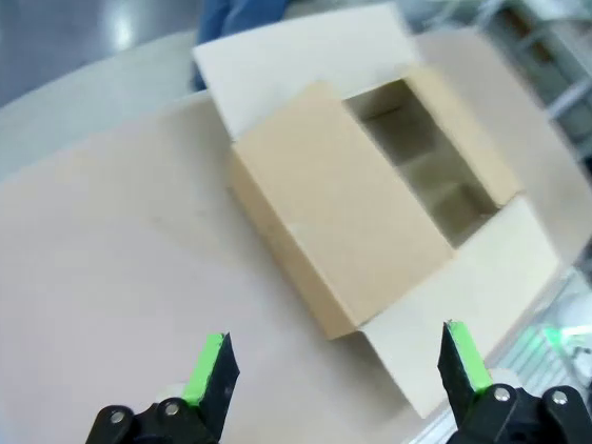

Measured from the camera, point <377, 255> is 0.37 metres away.
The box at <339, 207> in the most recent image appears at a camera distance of 0.38 metres.
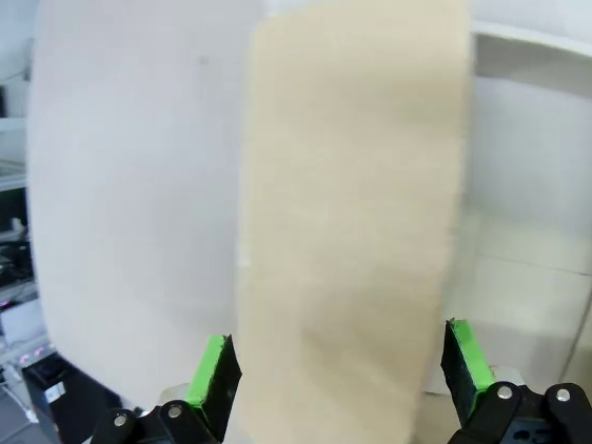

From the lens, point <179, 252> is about 0.35 metres away.
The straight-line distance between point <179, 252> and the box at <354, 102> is 0.28 metres.
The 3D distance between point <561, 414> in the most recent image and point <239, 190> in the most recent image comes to 0.28 metres.
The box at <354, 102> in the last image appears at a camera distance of 0.12 metres.
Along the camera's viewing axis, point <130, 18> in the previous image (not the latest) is 1.78 metres out.
